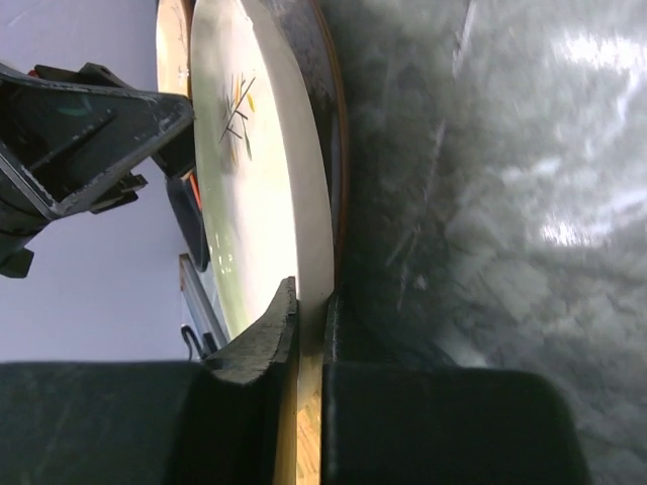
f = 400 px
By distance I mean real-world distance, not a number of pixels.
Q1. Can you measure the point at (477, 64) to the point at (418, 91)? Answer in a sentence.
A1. The real-world distance between the point at (477, 64) and the point at (418, 91) is approximately 1.1 in.

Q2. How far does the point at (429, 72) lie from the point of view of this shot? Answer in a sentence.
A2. Relative to the camera, the point at (429, 72) sits at a depth of 5.5 in.

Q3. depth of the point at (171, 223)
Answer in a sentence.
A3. Relative to the camera, the point at (171, 223) sits at a depth of 26.1 in.

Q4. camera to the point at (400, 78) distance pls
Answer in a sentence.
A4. The camera is separated from the point at (400, 78) by 6.0 in.

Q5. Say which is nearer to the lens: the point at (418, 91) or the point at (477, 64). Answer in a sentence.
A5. Of the point at (418, 91) and the point at (477, 64), nearest the camera position is the point at (477, 64).

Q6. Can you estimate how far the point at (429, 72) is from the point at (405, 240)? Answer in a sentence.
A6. The actual distance between the point at (405, 240) and the point at (429, 72) is close to 2.5 in.

